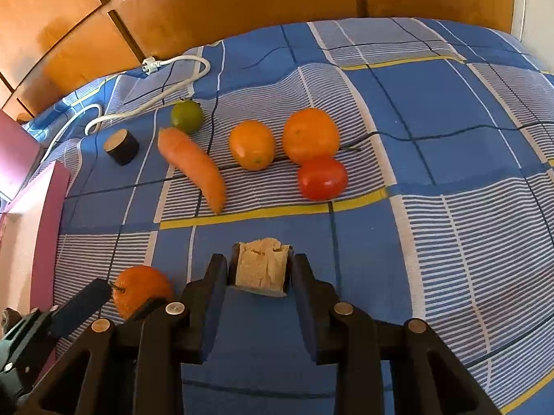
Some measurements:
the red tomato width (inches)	1.2
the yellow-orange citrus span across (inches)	1.3
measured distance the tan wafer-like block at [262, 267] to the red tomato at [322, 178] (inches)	2.5
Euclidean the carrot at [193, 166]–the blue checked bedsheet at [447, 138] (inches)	7.7
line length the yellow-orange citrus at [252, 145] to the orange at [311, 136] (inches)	1.6
